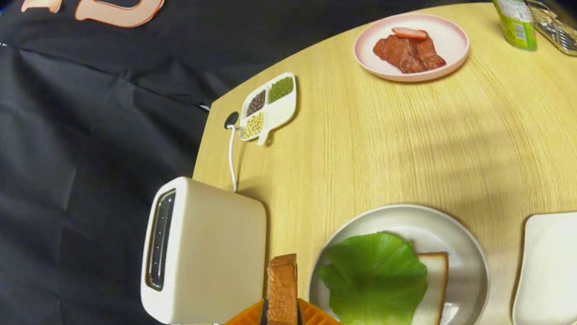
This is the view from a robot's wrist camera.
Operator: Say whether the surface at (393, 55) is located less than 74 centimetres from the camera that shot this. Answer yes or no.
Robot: yes
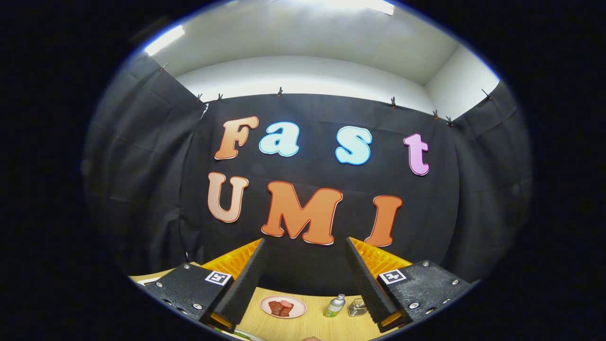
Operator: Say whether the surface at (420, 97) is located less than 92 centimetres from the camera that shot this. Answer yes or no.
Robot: no
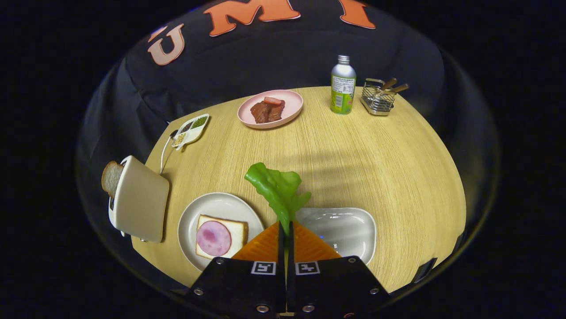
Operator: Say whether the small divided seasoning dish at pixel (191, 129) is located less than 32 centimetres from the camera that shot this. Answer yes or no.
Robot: no
